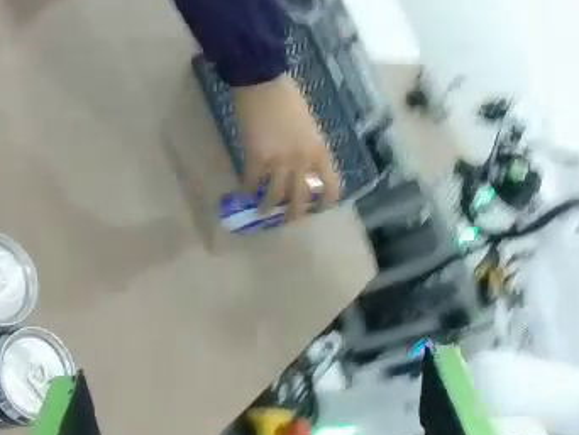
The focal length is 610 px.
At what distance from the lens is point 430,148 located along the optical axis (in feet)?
9.14

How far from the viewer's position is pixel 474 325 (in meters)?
2.76

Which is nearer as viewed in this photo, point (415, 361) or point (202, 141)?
point (202, 141)

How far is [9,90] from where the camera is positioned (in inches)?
21.79

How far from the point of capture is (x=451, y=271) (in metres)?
2.82

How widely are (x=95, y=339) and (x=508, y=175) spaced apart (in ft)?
2.36

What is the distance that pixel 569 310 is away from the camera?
276.8 centimetres

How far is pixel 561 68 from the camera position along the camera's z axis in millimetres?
3505

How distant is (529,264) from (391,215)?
0.73m

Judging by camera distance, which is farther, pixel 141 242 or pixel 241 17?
pixel 141 242

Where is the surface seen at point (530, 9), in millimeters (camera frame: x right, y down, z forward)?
(1534, -1291, 3505)

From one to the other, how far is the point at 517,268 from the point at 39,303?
2.74 meters

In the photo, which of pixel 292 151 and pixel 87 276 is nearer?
pixel 87 276

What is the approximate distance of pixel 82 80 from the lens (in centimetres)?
65.4

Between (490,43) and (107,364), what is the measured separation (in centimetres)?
365.0

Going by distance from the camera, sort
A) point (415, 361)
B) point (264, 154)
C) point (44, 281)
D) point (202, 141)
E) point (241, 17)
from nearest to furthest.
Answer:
1. point (44, 281)
2. point (241, 17)
3. point (264, 154)
4. point (202, 141)
5. point (415, 361)

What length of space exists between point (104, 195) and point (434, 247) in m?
2.42

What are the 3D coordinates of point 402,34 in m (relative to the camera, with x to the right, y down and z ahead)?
(0.621, -0.986, 3.186)

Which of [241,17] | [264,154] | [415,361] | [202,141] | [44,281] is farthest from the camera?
[415,361]

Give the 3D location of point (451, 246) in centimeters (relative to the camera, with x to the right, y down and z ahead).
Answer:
(72.6, 13.0, 267.8)

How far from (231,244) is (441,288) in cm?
224.9

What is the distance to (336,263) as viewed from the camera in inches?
42.91

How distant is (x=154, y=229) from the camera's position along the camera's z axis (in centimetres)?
68.5
